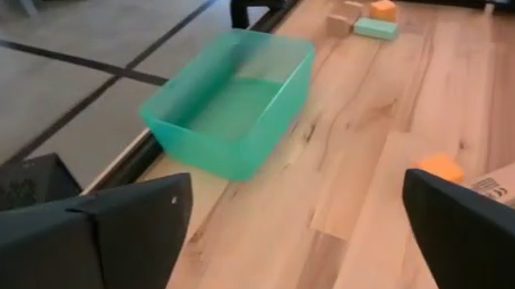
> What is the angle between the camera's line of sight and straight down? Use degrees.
About 45°.
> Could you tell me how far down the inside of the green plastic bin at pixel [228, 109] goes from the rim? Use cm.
About 7 centimetres.
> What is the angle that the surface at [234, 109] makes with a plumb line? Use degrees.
About 89°.
